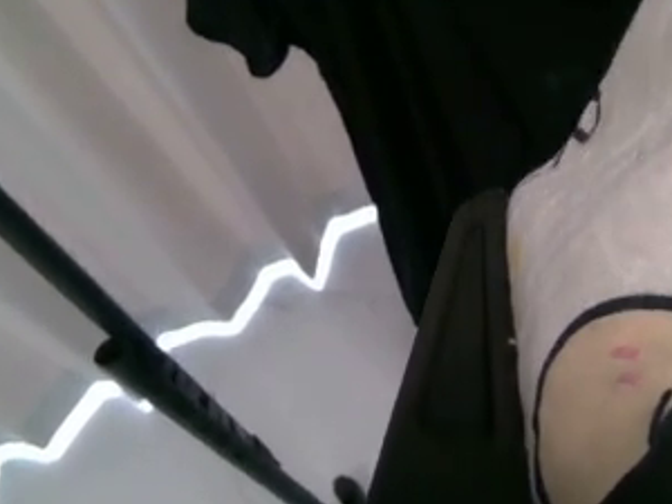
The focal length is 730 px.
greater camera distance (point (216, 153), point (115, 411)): Point (115, 411)
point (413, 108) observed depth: 0.60 meters
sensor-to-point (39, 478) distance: 1.39 meters
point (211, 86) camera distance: 1.13 meters
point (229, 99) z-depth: 1.17 meters
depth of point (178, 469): 1.33 meters
